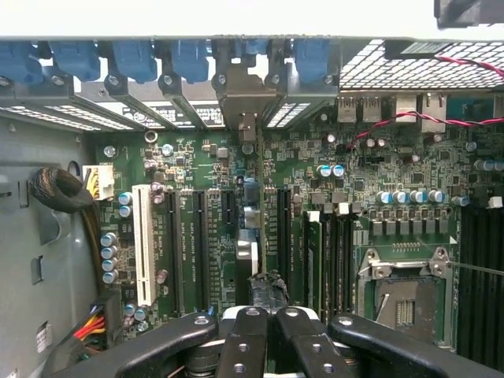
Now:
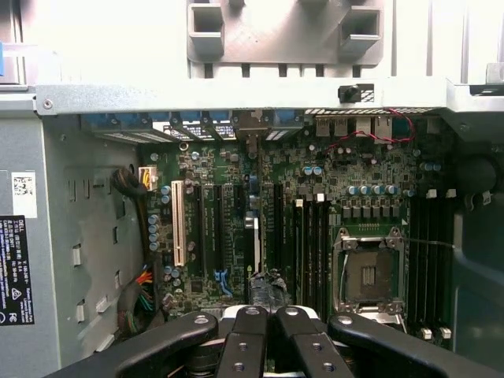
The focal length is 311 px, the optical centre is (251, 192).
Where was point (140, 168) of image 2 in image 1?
[85, 167]
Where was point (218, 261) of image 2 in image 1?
[200, 297]
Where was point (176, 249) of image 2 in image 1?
[139, 281]
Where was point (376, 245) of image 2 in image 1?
[416, 272]
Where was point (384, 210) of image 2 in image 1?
[428, 225]
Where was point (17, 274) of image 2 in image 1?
out of view
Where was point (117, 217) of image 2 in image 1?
[43, 242]
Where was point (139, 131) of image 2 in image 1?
[53, 100]
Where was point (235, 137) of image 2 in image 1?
[223, 123]
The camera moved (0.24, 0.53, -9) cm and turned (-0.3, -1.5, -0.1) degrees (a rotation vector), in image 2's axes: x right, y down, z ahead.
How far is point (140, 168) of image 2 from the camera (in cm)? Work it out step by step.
Same point in image 1: (85, 167)
Lens distortion: small
Corrected for the turn = (85, 167) rotated by (0.3, 1.5, 0.1) degrees = (95, 165)
Parallax in x = 95 − 140 = -45 px
Pixels from centre = 95 − 251 = -156 px
Depth = (focal length × move right − pixels from centre × move ahead) ÷ parallax = (311 × 0.24 − (-156) × (-9)) ÷ (-45) = (74.64 − 1404) ÷ (-45) = -1329.36 ÷ (-45) = 29.5 cm
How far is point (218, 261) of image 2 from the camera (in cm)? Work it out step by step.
Same point in image 1: (200, 297)
Lens distortion: small
Corrected for the turn = (200, 297) rotated by (0.3, 1.5, 0.1) degrees = (208, 295)
Parallax in y = 295 − 261 = 34 px
Pixels from centre = 295 − 192 = 103 px
Depth = (focal length × move down − pixels from centre × move ahead) ÷ parallax = (311 × 0.53 − 103 × (-9)) ÷ 34 = (164.83 − (-927)) ÷ 34 = 1091.83 ÷ 34 = 32.1 cm
